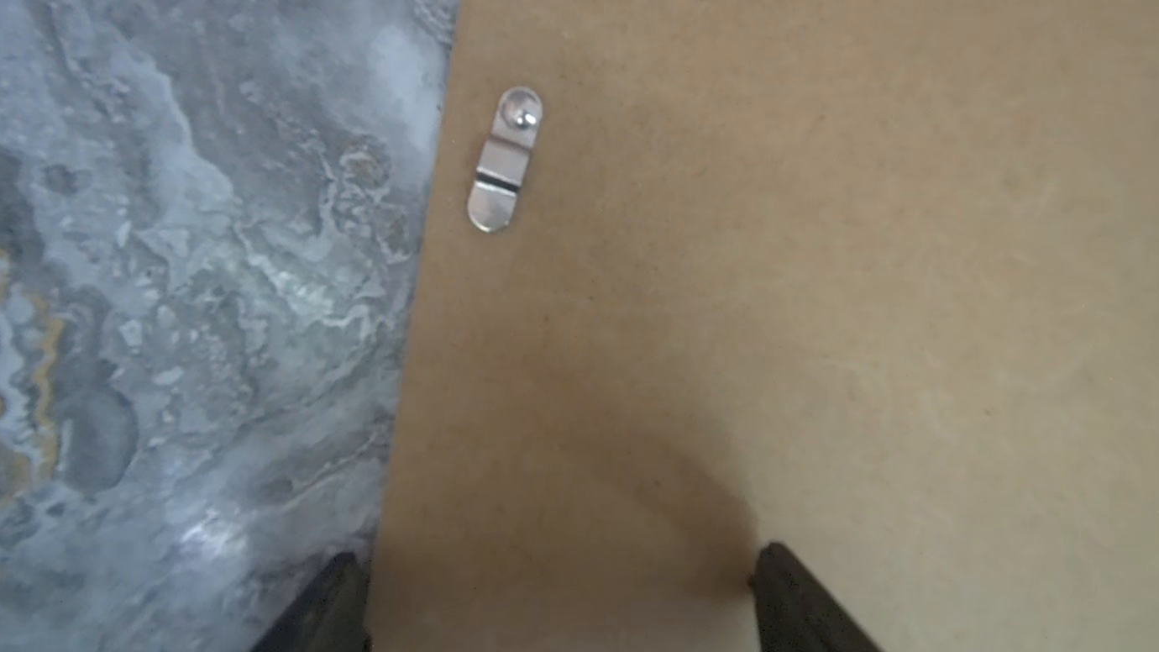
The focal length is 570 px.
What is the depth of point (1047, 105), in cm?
10.3
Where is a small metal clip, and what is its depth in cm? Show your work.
Pixel: (506, 152)
Edges: (483, 230), (525, 87)
Span in the image = √((525 - 483)² + (230 - 87)²) = 149 px
Physical span ≈ 2.5 cm
Depth = focal length × physical span / span in the image = 570 × 2.5 / 149 = 9.6 cm
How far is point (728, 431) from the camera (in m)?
0.107
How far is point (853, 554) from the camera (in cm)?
11.0
